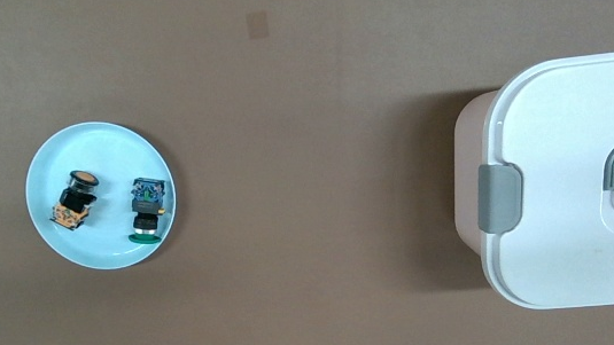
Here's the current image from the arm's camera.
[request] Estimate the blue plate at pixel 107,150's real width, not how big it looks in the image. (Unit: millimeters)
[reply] Approximately 183 millimeters
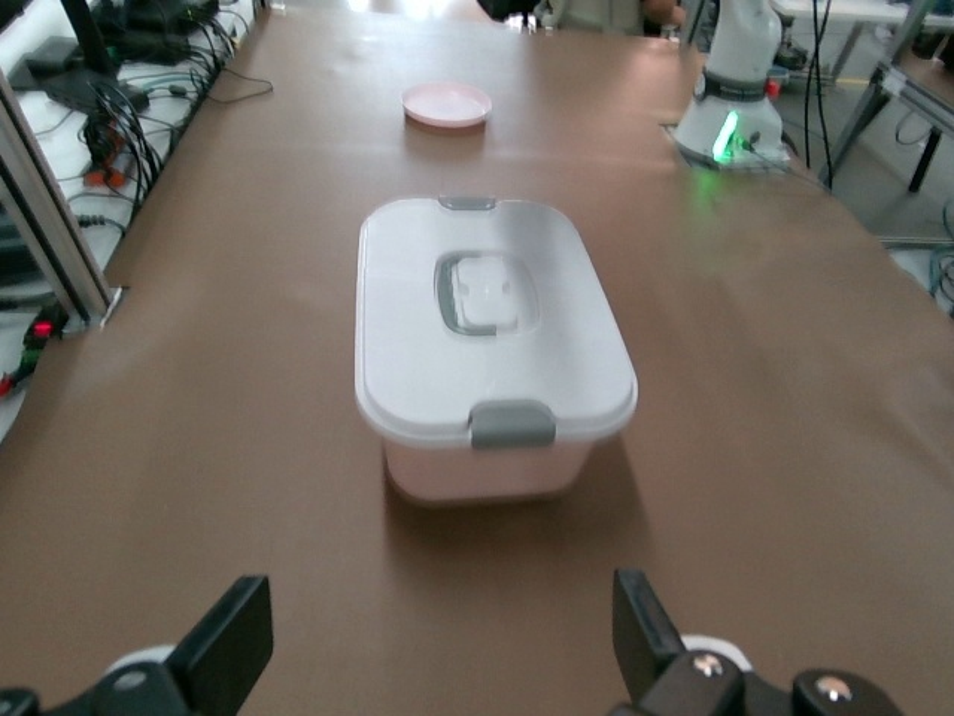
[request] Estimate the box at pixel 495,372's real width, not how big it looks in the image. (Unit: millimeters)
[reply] Approximately 232 millimeters
